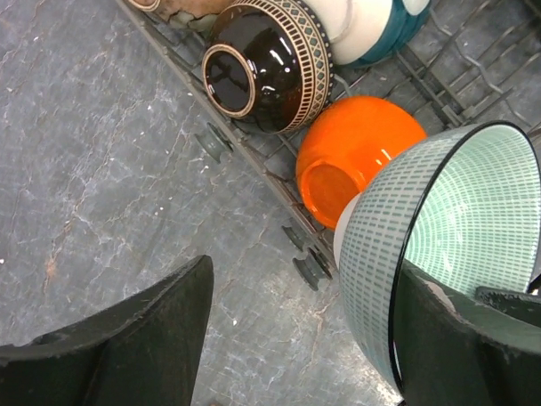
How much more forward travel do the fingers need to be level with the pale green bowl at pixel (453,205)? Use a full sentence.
To be level with the pale green bowl at pixel (453,205), the gripper must still advance 0.036 m.
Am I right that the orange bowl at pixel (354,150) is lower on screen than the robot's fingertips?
No.
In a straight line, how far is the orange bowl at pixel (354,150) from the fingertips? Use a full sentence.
The straight-line distance between the gripper tips and the orange bowl at pixel (354,150) is 0.134 m.
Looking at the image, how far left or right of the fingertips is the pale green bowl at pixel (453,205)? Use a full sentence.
The arm's lateral step to align the jaws with the pale green bowl at pixel (453,205) is 0.072 m right.
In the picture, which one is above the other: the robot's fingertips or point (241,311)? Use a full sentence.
The robot's fingertips appear above point (241,311) in the picture.
